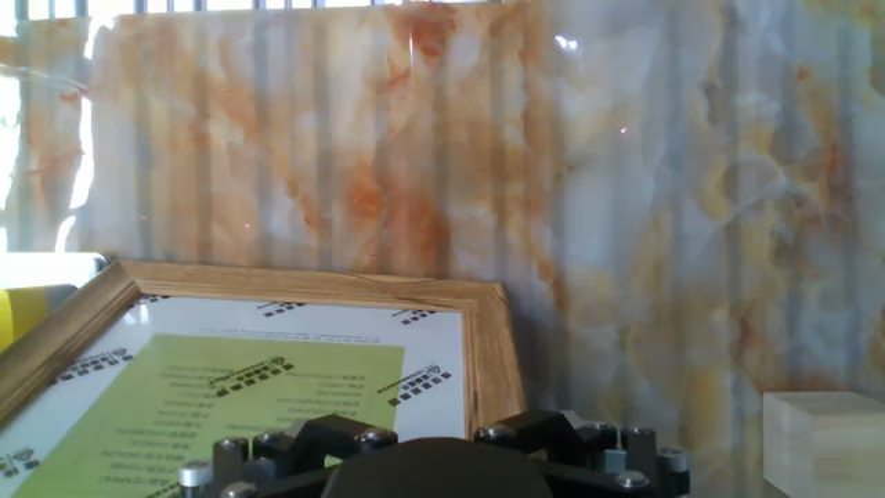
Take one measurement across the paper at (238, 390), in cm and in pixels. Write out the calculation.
Physical span ~ 16.3 cm
Opposite edges: (62, 439), (399, 347)
Apparent span = sqrt((399 - 62)**2 + (439 - 347)**2) = 349 px
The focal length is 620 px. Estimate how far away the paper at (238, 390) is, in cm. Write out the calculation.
Distance = focal length * physical span / apparent span = 620 * 16.3 / 349 = 29.0 cm
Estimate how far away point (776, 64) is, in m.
0.428
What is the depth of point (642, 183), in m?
0.425
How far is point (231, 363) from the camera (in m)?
0.327
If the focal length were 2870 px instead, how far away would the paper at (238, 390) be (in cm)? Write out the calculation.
Distance = focal length * physical span / apparent span = 2870 * 16.3 / 349 = 134.0 cm
